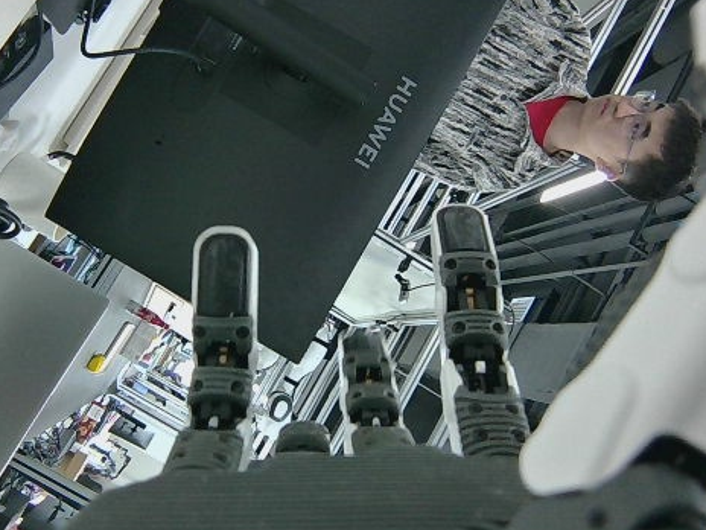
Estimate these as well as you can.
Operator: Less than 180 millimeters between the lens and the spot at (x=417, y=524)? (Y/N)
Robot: Y
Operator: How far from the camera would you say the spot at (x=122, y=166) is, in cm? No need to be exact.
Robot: 73 centimeters
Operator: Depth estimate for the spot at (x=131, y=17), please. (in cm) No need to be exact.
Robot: 94 centimeters
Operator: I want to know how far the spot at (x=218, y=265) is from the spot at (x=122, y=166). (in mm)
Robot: 554 millimeters
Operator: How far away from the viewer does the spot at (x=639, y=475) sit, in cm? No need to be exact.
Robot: 10 centimeters
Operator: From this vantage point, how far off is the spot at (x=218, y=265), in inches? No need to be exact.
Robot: 9 inches
